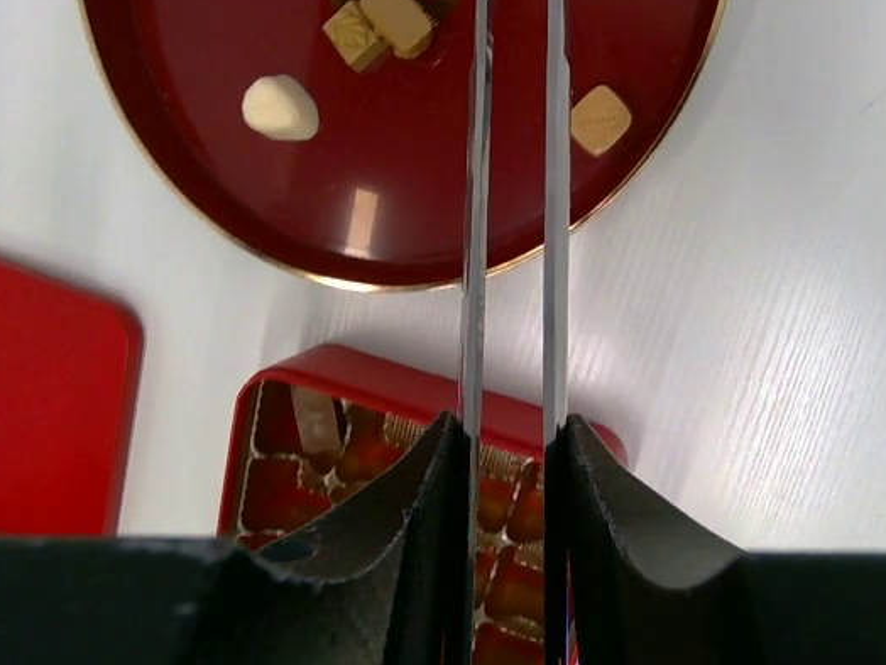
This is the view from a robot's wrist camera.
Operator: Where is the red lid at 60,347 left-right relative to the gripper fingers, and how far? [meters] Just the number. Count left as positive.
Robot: 0.266
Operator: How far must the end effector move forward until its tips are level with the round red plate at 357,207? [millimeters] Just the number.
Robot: 180
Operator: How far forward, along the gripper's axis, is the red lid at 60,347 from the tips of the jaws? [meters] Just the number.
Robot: 0.158
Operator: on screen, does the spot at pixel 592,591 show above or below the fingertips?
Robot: below
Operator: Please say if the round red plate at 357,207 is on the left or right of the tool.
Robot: left
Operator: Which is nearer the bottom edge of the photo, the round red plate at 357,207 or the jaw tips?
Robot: the jaw tips
